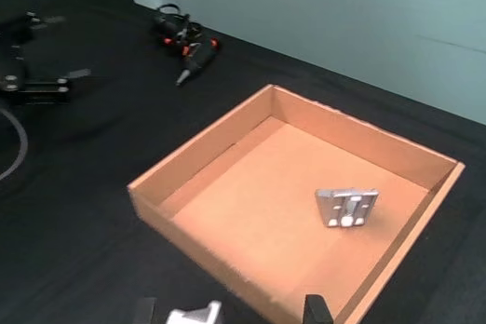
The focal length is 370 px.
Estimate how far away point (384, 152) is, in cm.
34.9
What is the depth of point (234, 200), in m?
0.343
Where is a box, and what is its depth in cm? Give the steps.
Pixel: (229, 197)
Edges: (203, 131), (396, 265)
Size in pixels = sqrt((396 - 203)^2 + (265 - 131)^2) = 235 px
Real size: about 20.1 cm
Depth = focal length * real size / size in pixels = 370 * 20.1 / 235 = 31.6 cm
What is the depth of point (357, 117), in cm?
41.7
